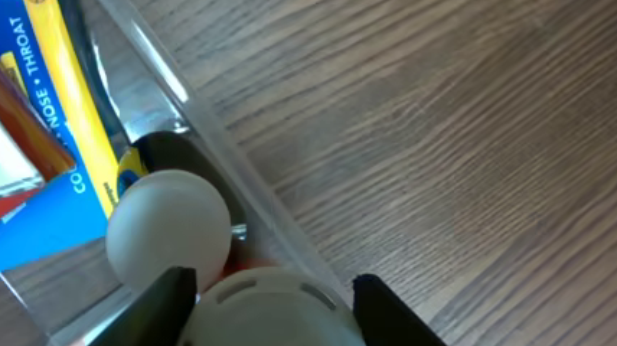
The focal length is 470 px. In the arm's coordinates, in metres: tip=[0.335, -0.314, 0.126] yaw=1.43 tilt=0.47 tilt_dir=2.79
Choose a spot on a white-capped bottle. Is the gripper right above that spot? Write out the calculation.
White-capped bottle: pixel (261, 313)
Spot straight below the gripper: (267, 292)
Offset right in the image ≈ -0.003 m
Offset up in the image ≈ 0.006 m (as if seen from straight overhead; perspective puts the point's pixel below the landing spot)
Image right, in the arm's axes = (cos(yaw), sin(yaw)) = (cos(1.43), sin(1.43)) = (0.140, 0.990)
Image up, in the arm's axes = (-sin(yaw), cos(yaw)) = (-0.990, 0.140)
Move = offset right × image right + offset up × image up = -0.003 × (0.140, 0.990) + 0.006 × (-0.990, 0.140) = (-0.006, -0.002) m
Target = tip + move = (0.335, -0.314) + (-0.006, -0.002) = (0.329, -0.316) m
Distance to move = √((-0.006)² + (-0.002)²) = 0.006 m
Lined up (within 0.02 m)? 0.006 < 0.02, so yes
